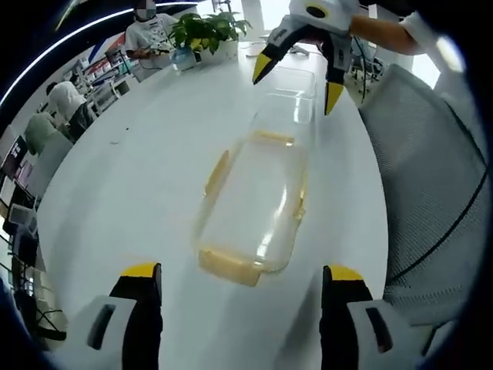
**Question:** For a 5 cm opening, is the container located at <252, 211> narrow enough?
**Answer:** no

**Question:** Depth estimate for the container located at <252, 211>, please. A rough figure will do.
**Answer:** 18 cm

